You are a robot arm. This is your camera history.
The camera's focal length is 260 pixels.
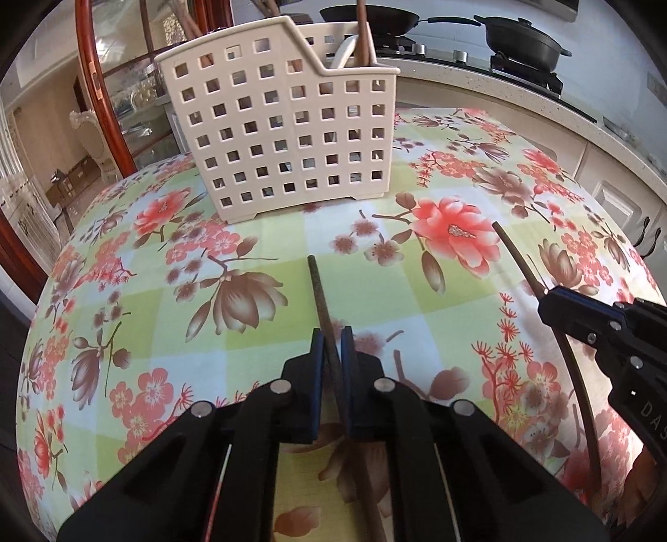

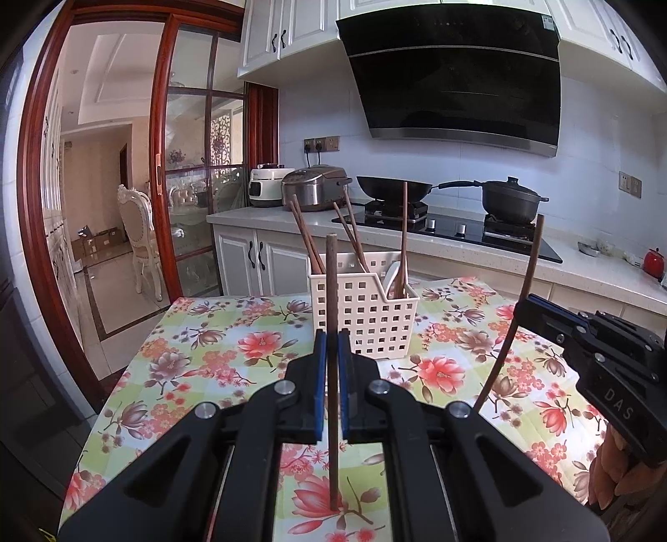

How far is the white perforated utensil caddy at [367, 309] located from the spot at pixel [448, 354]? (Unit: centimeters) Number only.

17.3

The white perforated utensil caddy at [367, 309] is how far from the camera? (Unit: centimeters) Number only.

33.3

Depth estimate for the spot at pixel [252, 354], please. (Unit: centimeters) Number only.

38.7

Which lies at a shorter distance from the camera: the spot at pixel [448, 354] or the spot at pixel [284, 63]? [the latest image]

spot at pixel [448, 354]

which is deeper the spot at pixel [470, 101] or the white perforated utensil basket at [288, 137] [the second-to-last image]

spot at pixel [470, 101]

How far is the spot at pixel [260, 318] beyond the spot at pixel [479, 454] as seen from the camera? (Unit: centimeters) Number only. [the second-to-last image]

9.7

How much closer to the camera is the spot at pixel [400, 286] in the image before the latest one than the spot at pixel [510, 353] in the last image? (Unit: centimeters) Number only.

20.9

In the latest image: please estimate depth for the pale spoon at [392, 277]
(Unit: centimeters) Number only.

38.1

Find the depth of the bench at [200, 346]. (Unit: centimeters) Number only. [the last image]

39.5

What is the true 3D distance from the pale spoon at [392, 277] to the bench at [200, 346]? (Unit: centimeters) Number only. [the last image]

34.2

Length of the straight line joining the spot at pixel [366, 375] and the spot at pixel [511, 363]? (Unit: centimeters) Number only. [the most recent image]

39.4

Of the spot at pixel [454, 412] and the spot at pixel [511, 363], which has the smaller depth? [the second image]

spot at pixel [454, 412]

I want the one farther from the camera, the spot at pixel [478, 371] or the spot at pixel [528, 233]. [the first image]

spot at pixel [528, 233]

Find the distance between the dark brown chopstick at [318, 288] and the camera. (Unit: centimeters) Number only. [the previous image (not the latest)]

15.3

